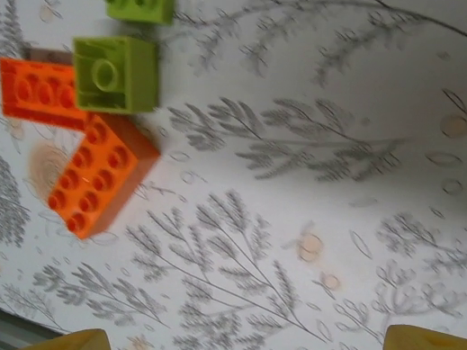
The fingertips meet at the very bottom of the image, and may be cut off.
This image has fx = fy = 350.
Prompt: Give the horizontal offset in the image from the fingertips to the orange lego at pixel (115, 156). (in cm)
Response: Just about 6.1cm left.

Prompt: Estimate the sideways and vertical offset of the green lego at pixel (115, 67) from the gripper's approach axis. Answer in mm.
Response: Move 57mm left and 63mm up.

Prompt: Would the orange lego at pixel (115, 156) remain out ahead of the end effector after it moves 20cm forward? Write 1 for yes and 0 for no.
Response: 0

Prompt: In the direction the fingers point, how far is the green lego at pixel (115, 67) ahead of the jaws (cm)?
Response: Looks like 9.7cm.

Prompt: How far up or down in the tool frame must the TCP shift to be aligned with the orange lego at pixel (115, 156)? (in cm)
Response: Go 2.4cm up.

